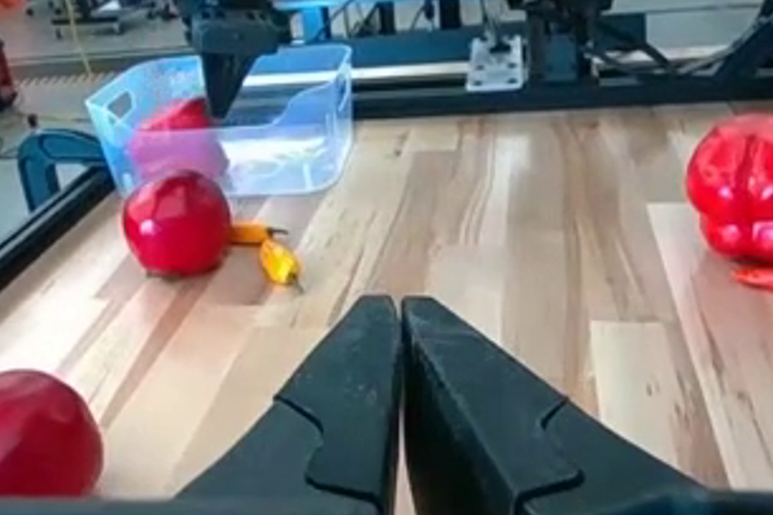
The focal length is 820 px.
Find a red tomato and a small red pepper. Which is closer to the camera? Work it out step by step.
Red tomato: pixel (11, 445), depth ≈ 30.2 cm
Small red pepper: pixel (764, 165), depth ≈ 41.5 cm
Depths: 30.2 < 41.5
Closer to the camera: red tomato
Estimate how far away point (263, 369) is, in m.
0.414
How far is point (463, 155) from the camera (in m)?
0.654
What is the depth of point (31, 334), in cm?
47.6
